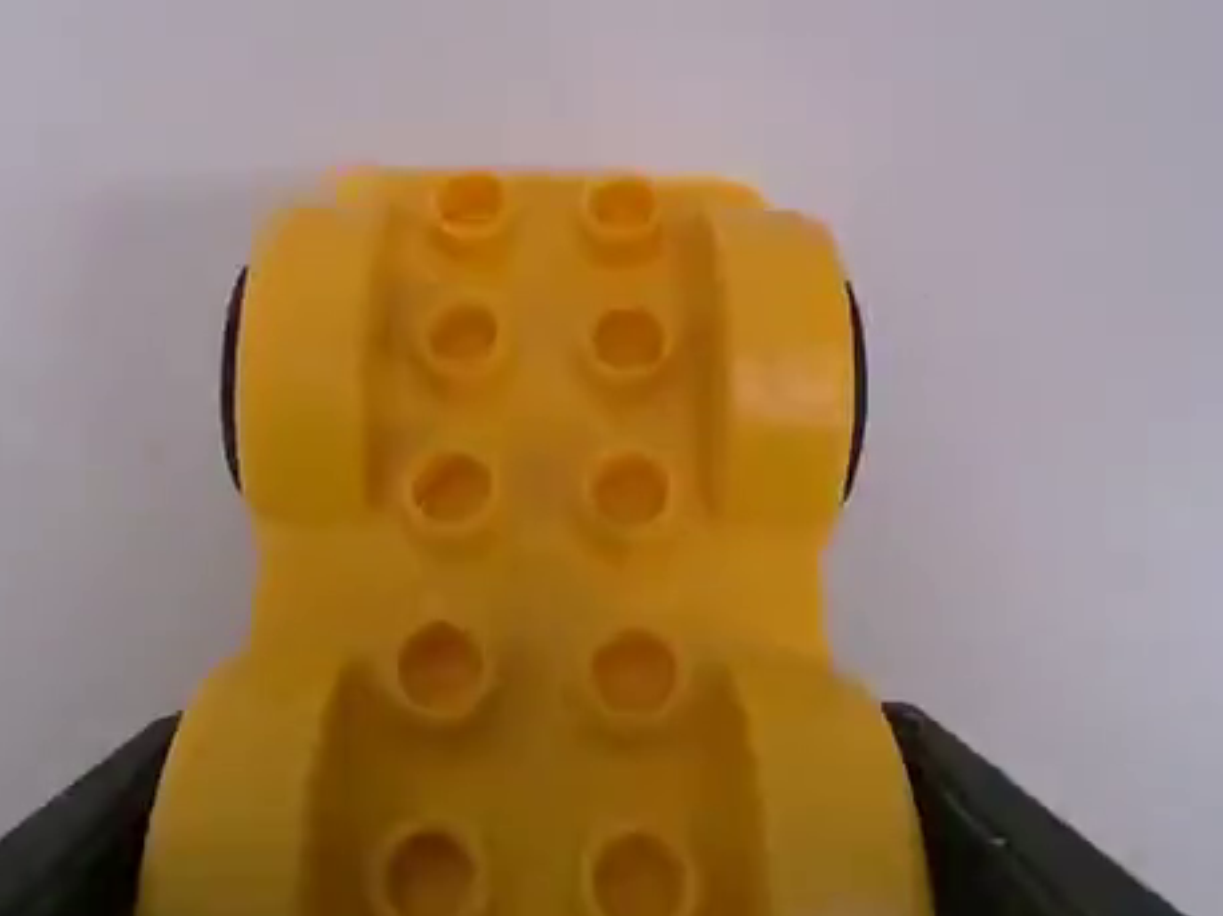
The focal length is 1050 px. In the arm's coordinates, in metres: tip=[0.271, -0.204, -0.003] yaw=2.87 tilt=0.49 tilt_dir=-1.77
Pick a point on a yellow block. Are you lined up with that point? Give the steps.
Yellow block: pixel (535, 754)
Where the gripper would land: (535, 767)
Gap right in the image ≈ 0.001 m
Gap up in the image ≈ 0.007 m
Image right, in the arm's axes = (cos(yaw), sin(yaw)) = (cos(2.87), sin(2.87)) = (-0.963, 0.268)
Image up, in the arm's axes = (-sin(yaw), cos(yaw)) = (-0.268, -0.963)
Move = gap right × image right + gap up × image up = 0.001 × (-0.963, 0.268) + 0.007 × (-0.268, -0.963) = (-0.003, -0.006) m
Target = tip + move = (0.271, -0.204) + (-0.003, -0.006) = (0.268, -0.210) m
Distance to move = √((-0.003)² + (-0.006)²) = 0.007 m
Lined up (within 0.02 m)? 0.007 < 0.02, so yes
